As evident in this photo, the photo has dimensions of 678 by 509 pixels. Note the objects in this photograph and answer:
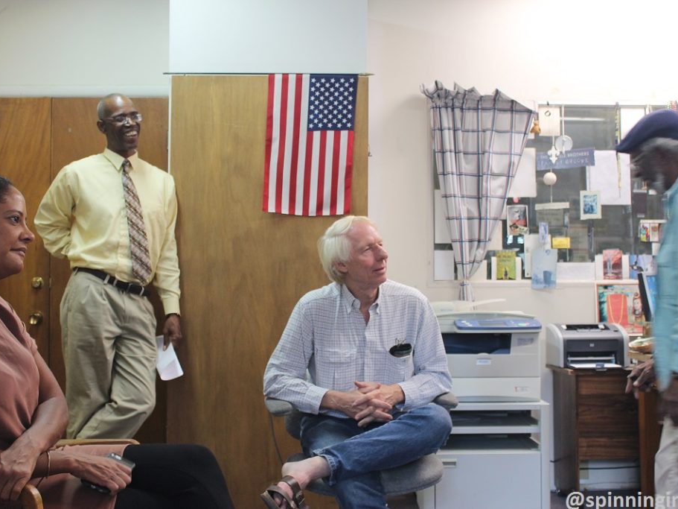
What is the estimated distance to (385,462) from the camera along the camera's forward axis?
2130 millimetres

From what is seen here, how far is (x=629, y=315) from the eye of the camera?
13.1ft

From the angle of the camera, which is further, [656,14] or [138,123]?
[656,14]

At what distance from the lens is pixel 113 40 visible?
3853mm

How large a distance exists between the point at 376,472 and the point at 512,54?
2.85m

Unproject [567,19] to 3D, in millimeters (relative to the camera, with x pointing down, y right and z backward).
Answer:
(-1440, 1398, -4091)

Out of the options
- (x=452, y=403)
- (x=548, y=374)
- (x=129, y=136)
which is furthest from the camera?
(x=548, y=374)

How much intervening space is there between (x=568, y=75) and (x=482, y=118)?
2.05 ft

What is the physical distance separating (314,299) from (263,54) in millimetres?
1499

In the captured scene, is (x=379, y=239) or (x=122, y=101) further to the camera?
(x=122, y=101)

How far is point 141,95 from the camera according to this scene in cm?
380

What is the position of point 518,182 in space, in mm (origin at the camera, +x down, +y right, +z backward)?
(-432, 1085, -4042)

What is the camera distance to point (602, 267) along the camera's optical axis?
403 centimetres

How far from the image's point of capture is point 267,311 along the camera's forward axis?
130 inches

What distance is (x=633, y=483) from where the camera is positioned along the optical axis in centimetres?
365

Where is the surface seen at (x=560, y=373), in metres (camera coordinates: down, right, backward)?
(0.66, 1.24, -3.72)

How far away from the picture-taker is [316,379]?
2478 millimetres

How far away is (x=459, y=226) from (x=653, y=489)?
1685 mm

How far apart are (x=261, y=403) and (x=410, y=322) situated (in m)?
1.13

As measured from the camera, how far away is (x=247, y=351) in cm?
330

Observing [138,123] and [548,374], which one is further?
[548,374]

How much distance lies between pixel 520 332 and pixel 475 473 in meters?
0.71

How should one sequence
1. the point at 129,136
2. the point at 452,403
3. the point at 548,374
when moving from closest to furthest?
the point at 452,403 < the point at 129,136 < the point at 548,374
